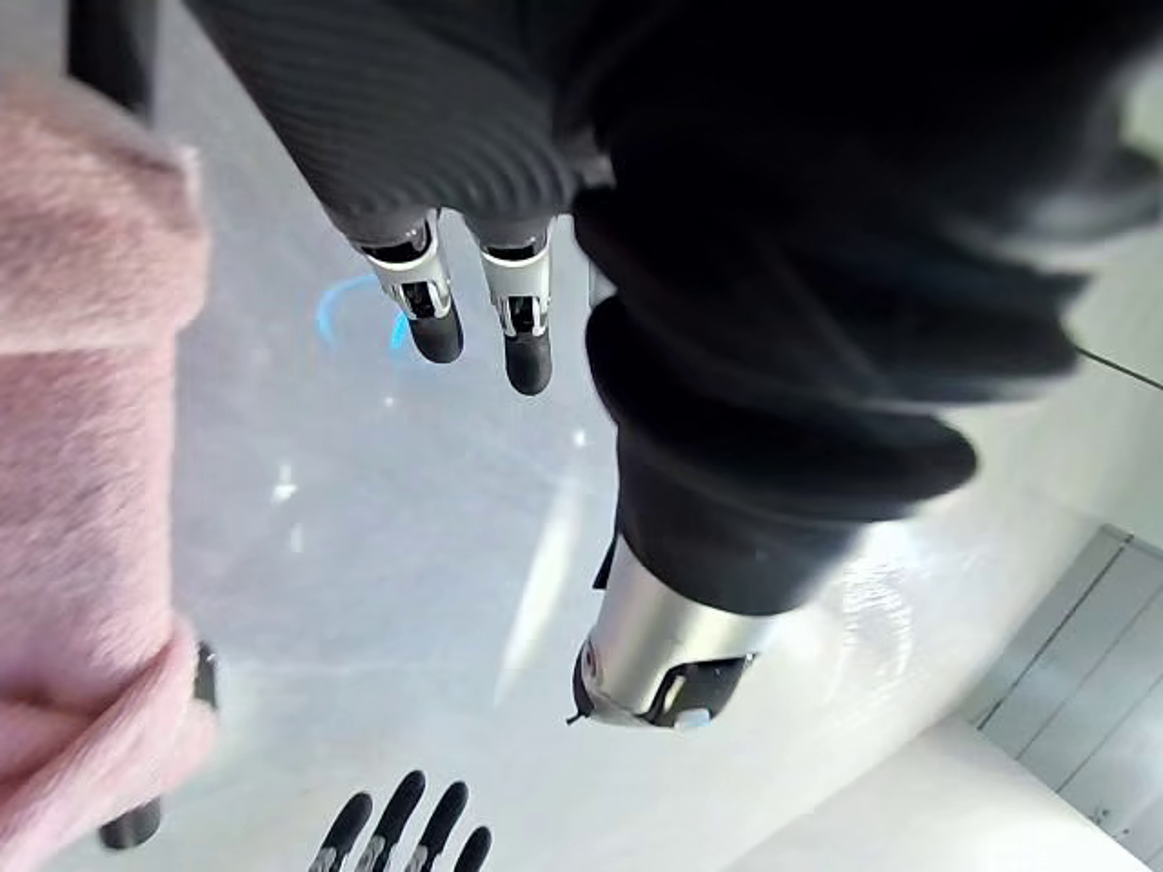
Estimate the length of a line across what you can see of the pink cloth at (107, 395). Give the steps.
Real size ≈ 16.5 cm
Edge pixels: (107, 102), (107, 820)
Apparent size = 820 - 102 = 718 px
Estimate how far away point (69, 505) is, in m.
0.112
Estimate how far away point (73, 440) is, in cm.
10.6
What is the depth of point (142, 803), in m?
0.166
